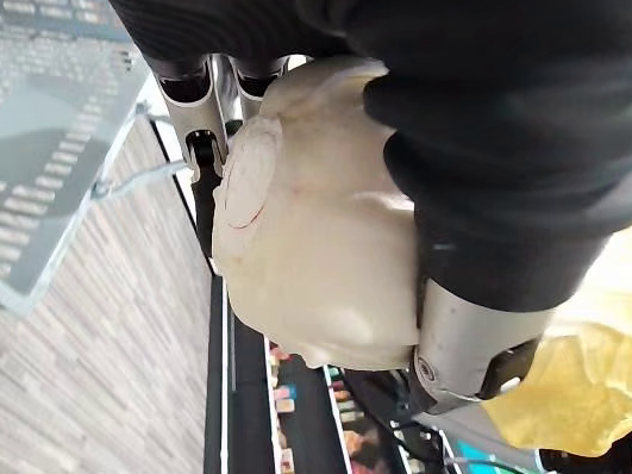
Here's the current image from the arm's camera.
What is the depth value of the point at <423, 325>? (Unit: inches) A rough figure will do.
It's roughly 3in from the lens.
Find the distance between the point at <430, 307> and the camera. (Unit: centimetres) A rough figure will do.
Estimated at 8cm.
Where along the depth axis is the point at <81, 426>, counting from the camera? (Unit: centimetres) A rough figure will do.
The camera is 103cm from the point at <81, 426>.
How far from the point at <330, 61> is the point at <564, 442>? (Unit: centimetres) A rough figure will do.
Roughly 14cm.
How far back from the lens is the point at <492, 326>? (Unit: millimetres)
Estimated at 74mm.
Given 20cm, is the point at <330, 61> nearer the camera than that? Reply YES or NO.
YES
